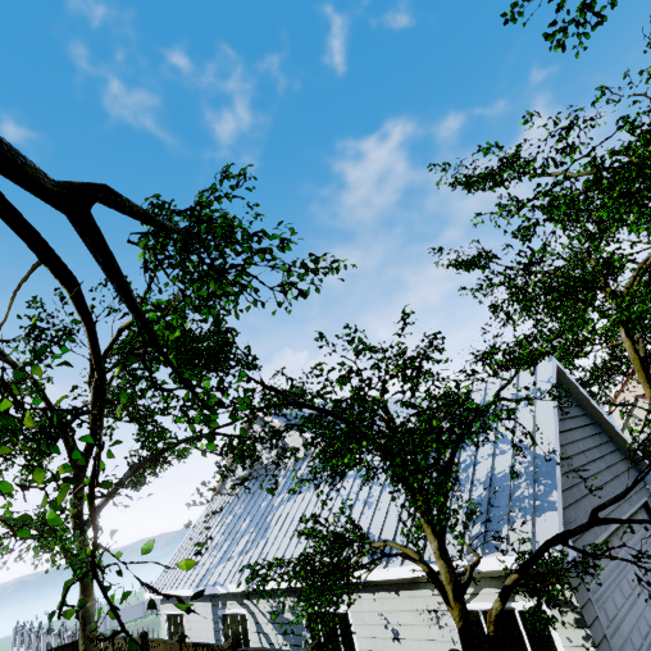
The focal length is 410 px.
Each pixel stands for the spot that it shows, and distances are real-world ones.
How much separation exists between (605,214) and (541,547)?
292 inches

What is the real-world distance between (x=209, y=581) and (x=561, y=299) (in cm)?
1703

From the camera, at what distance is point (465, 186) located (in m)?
16.4

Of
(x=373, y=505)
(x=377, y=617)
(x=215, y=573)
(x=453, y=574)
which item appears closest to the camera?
(x=453, y=574)

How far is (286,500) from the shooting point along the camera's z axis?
14.7 m

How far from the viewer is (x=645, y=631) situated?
292 inches

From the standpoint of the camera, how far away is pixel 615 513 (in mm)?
8555

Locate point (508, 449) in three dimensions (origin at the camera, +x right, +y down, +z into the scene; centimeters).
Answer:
(381, 255, 839)

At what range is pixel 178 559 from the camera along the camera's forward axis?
731 inches

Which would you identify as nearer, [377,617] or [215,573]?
[377,617]

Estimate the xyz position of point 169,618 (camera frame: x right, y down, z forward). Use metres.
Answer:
(-6.31, 11.99, 17.73)

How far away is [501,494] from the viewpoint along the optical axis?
7739 millimetres

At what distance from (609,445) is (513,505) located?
473cm

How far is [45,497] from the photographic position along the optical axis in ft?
12.3

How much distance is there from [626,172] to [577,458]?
255 inches

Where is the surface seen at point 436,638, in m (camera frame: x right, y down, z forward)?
(2.20, 6.13, 8.16)

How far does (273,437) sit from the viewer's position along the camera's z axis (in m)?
5.80

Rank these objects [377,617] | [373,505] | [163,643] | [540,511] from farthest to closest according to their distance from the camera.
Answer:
[163,643] → [373,505] → [377,617] → [540,511]

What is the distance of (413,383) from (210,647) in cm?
1116

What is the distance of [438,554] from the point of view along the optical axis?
5465mm

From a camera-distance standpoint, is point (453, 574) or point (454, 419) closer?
point (454, 419)

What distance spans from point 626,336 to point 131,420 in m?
20.0
